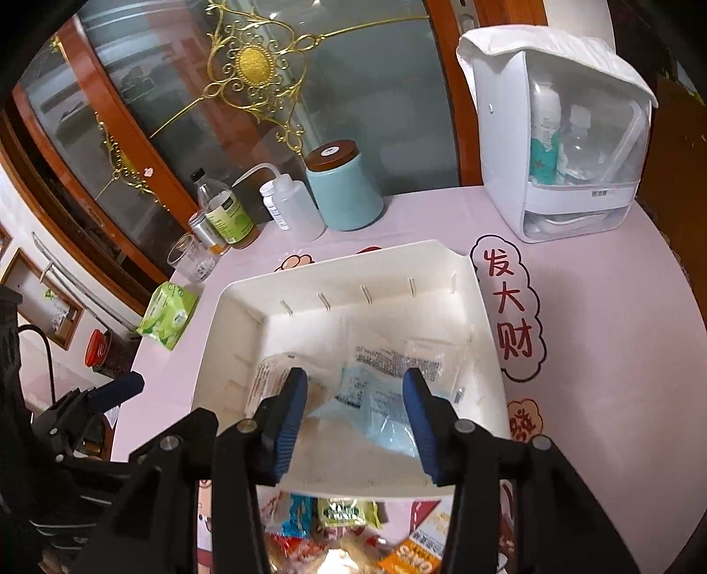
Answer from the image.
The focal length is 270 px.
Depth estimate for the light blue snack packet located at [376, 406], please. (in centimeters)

Roughly 24.3 centimeters.

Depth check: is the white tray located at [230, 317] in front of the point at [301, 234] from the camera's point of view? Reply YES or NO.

YES

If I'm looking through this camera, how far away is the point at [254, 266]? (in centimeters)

47.9 centimeters.

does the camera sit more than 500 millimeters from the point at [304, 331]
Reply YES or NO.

NO

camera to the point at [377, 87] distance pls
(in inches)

It's 12.9 inches away.

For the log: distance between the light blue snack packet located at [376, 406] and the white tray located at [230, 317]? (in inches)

My estimate is 8.7 inches.

